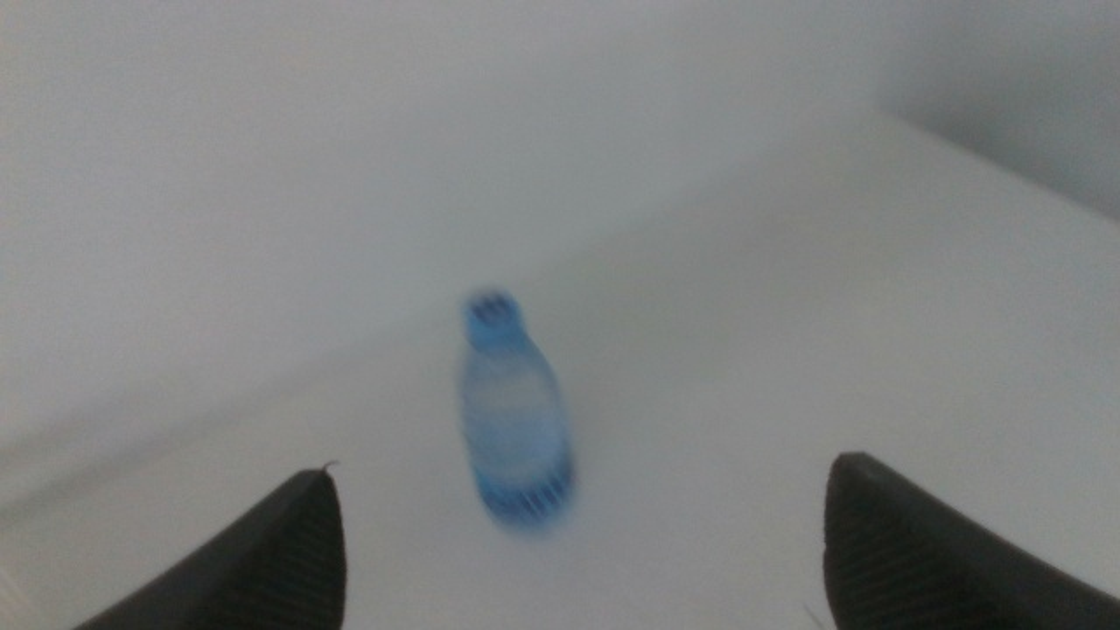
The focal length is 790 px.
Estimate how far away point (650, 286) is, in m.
0.684
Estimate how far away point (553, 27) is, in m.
0.575
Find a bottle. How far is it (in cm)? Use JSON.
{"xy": [515, 487], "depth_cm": 45.7}
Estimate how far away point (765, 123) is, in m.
0.758
